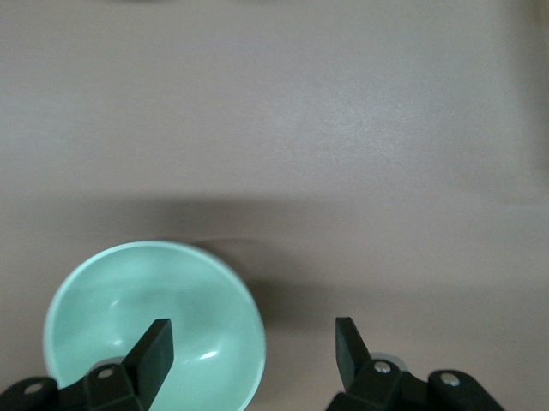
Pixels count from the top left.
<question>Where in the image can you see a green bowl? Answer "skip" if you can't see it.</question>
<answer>(190, 312)</answer>
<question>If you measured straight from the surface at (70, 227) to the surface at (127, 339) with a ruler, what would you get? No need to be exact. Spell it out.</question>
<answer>Nine centimetres</answer>
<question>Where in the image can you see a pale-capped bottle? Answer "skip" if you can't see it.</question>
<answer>skip</answer>
